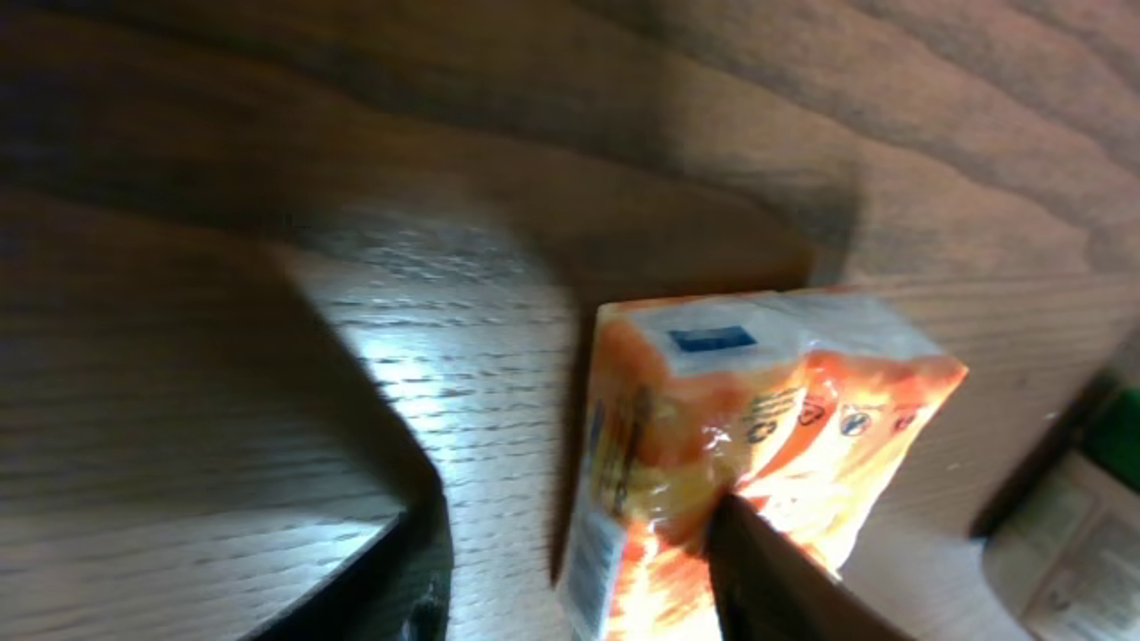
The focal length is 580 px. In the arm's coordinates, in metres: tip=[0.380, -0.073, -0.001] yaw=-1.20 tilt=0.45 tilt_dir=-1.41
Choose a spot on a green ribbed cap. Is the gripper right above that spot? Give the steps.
Green ribbed cap: pixel (1110, 446)
Spot straight below the gripper: (568, 525)
Gap right in the picture ≈ 0.190 m
Gap up in the picture ≈ -0.050 m, ignoring height (the point only appears above the landing spot because of the viewpoint)
Picture right, in the arm's axes = (cos(yaw), sin(yaw)) = (cos(-1.20), sin(-1.20)) = (0.362, -0.932)
Picture up, in the arm's axes = (-sin(yaw), cos(yaw)) = (0.932, 0.362)
Move = gap right × picture right + gap up × picture up = 0.190 × (0.362, -0.932) + (-0.050) × (0.932, 0.362) = (0.022, -0.195) m
New position = tip + move = (0.380, -0.073) + (0.022, -0.195) = (0.402, -0.268) m
Length of the move = √(0.022² + (-0.195)²) = 0.196 m
Lined up (within 0.02 m)? 0.196 ≥ 0.02, so no
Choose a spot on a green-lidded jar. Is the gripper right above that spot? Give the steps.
Green-lidded jar: pixel (1062, 551)
Spot straight below the gripper: (568, 525)
Gap right in the picture ≈ 0.171 m
Gap up in the picture ≈ -0.082 m
Picture right, in the arm's axes = (cos(yaw), sin(yaw)) = (cos(-1.20), sin(-1.20)) = (0.362, -0.932)
Picture up, in the arm's axes = (-sin(yaw), cos(yaw)) = (0.932, 0.362)
Move = gap right × picture right + gap up × picture up = 0.171 × (0.362, -0.932) + (-0.082) × (0.932, 0.362) = (-0.015, -0.189) m
New position = tip + move = (0.380, -0.073) + (-0.015, -0.189) = (0.365, -0.262) m
Length of the move = √((-0.015)² + (-0.189)²) = 0.190 m
Lined up (within 0.02 m)? 0.190 ≥ 0.02, so no
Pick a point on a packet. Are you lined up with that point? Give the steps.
Packet: pixel (766, 394)
Spot straight below the gripper: (568, 525)
Gap right in the picture ≈ 0.022 m
Gap up in the picture ≈ 0.031 m
Picture right, in the arm's axes = (cos(yaw), sin(yaw)) = (cos(-1.20), sin(-1.20)) = (0.362, -0.932)
Picture up, in the arm's axes = (-sin(yaw), cos(yaw)) = (0.932, 0.362)
Move = gap right × picture right + gap up × picture up = 0.022 × (0.362, -0.932) + 0.031 × (0.932, 0.362) = (0.037, -0.009) m
New position = tip + move = (0.380, -0.073) + (0.037, -0.009) = (0.417, -0.082) m
Length of the move = √(0.037² + (-0.009)²) = 0.038 m
Lined up (within 0.02 m)? 0.038 ≥ 0.02, so no
